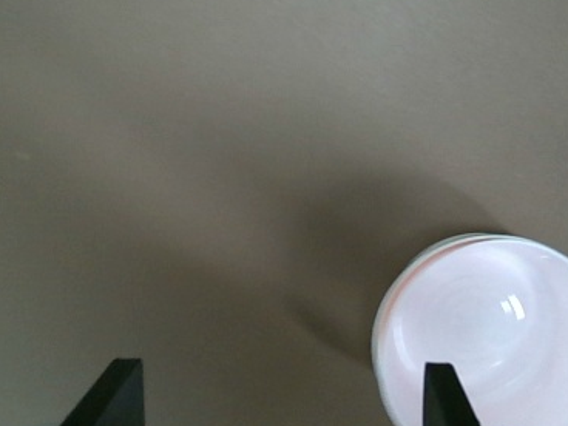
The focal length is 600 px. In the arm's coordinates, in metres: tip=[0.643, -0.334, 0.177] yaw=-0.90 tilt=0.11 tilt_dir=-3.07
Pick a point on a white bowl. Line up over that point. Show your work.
White bowl: at (503, 307)
Spot straight below the gripper: (324, 203)
Error right in the picture ≈ 0.104 m
Error up in the picture ≈ -0.060 m
Picture right, in the arm's axes = (cos(yaw), sin(yaw)) = (cos(-0.90), sin(-0.90)) = (0.622, -0.783)
Picture up, in the arm's axes = (-sin(yaw), cos(yaw)) = (0.783, 0.622)
Move = error right × picture right + error up × picture up = 0.104 × (0.622, -0.783) + (-0.060) × (0.783, 0.622) = (0.018, -0.119) m
Goal = tip + move = (0.643, -0.334) + (0.018, -0.119) = (0.661, -0.453) m
Distance to move = √(0.018² + (-0.119)²) = 0.120 m
Lined up before the move (within 0.02 m)? 0.120 ≥ 0.02, so no
